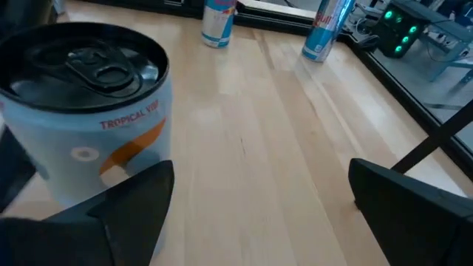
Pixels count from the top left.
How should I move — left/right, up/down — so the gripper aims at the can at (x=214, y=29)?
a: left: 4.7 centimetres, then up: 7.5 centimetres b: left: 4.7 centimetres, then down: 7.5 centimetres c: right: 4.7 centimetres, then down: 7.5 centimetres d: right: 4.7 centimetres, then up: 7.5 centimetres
a

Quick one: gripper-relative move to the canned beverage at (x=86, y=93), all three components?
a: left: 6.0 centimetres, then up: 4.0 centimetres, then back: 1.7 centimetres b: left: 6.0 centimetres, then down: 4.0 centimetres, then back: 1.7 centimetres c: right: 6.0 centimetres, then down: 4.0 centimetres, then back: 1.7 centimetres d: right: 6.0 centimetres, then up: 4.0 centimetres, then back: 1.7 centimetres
a

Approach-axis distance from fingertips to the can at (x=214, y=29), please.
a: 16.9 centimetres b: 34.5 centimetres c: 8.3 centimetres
b

